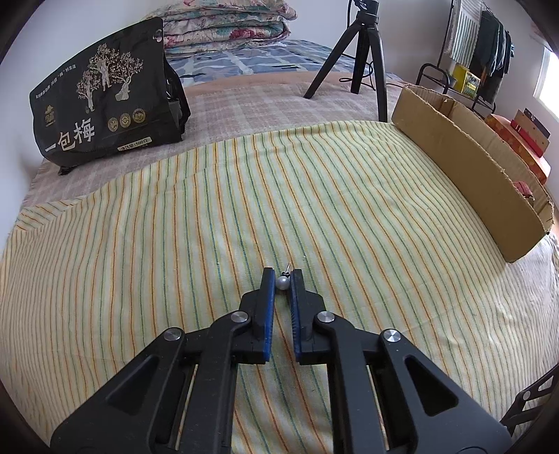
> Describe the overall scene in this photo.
A dark gripper reaches over a bed-like surface covered with striped fabric, with a tiny shiny object near its fingertips. A black case with tree designs, folded patterned fabric, tripod-like legs and an open cardboard box are around the edges. Some dark clothes hang in the background at the upper right.
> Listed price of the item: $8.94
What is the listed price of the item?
The listed price is $8.94.
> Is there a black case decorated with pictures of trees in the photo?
Yes, there is.
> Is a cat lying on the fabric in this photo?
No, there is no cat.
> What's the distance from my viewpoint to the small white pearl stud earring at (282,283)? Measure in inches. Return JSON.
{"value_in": 4.7}
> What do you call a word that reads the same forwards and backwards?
A palindrome
